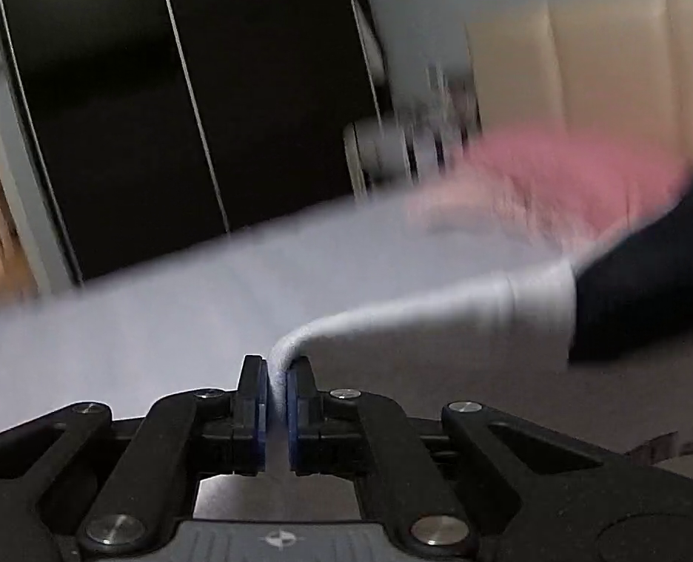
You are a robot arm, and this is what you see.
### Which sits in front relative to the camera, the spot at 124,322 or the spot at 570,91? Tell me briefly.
The spot at 124,322, by the look of it.

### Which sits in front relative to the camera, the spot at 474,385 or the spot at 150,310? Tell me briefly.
The spot at 474,385, by the look of it.

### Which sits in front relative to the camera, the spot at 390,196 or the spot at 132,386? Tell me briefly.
The spot at 132,386, by the look of it.

